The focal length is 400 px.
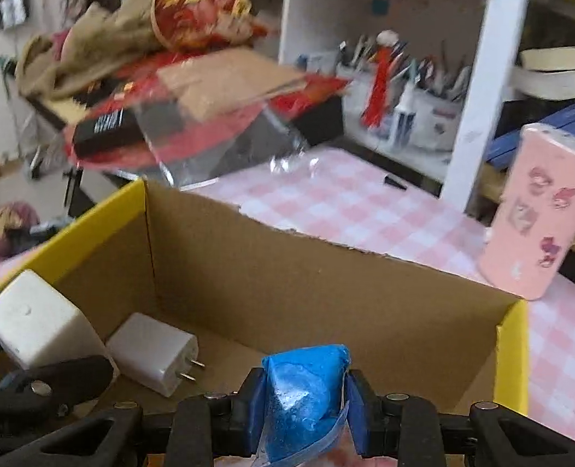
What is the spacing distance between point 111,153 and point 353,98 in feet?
1.336

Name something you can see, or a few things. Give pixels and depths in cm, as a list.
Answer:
- open cardboard box (511, 350): 16.4 cm
- blue packet (301, 400): 12.4 cm

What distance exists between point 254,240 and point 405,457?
0.180 meters

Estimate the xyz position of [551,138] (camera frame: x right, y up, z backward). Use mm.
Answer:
(226, 90, -296)

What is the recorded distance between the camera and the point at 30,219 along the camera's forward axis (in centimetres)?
120.9

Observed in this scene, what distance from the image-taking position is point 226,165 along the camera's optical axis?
503mm

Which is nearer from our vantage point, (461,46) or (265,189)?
(265,189)

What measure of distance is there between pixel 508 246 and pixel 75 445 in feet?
1.264

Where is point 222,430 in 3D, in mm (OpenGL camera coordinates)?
(-16, -46, -87)

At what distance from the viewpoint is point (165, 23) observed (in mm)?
754

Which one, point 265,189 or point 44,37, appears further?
point 44,37

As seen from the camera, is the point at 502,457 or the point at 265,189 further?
the point at 265,189

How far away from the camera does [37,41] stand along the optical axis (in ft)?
3.019

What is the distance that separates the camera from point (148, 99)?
23.20 inches

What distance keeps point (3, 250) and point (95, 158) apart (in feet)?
2.868

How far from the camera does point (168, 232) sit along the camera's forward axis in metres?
0.261

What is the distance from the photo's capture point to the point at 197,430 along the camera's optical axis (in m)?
0.074

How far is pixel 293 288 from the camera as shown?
9.44 inches
